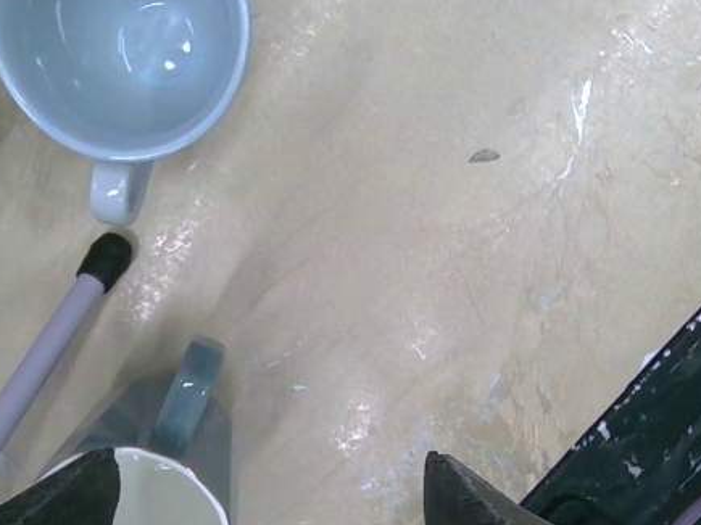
The approach depth from the fingertips to the mug @ (118, 37) is about 20.9 centimeters.
The arm's lateral step to align the jaws with the mug @ (118, 37) is 7.0 centimeters to the left.
